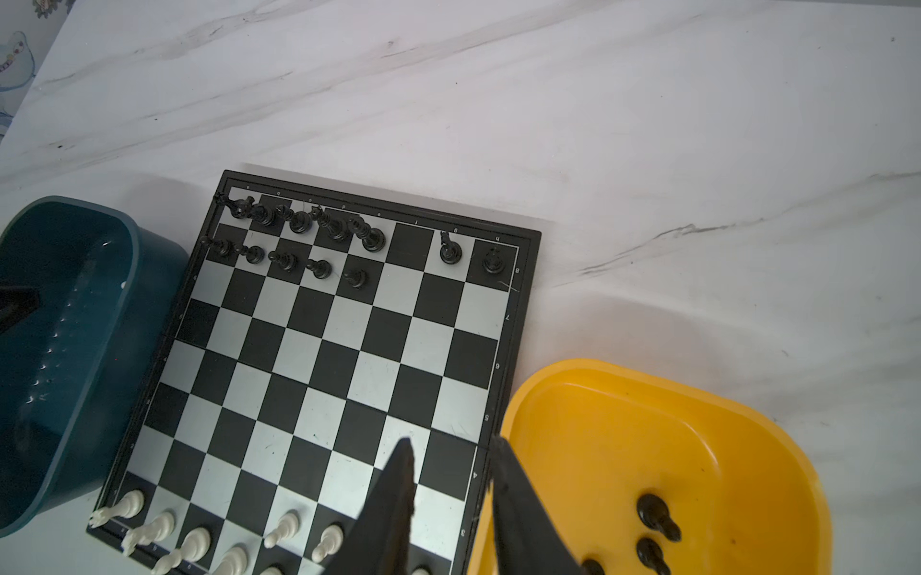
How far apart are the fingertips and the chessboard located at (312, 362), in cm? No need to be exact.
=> 21 cm
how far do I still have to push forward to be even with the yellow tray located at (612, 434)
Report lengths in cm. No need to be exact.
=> 10 cm
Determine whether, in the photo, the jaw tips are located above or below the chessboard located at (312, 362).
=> below
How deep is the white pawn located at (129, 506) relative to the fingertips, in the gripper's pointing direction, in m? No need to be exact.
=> 0.09 m
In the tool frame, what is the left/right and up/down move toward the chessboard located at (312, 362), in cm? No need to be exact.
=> left 11 cm, then down 10 cm
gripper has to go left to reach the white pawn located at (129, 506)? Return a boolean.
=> true
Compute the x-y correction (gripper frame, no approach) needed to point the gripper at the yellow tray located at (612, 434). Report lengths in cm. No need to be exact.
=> right 12 cm, then down 12 cm
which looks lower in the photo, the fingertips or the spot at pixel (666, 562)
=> the spot at pixel (666, 562)
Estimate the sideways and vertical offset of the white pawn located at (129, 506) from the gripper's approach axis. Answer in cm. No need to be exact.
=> left 26 cm, then down 19 cm
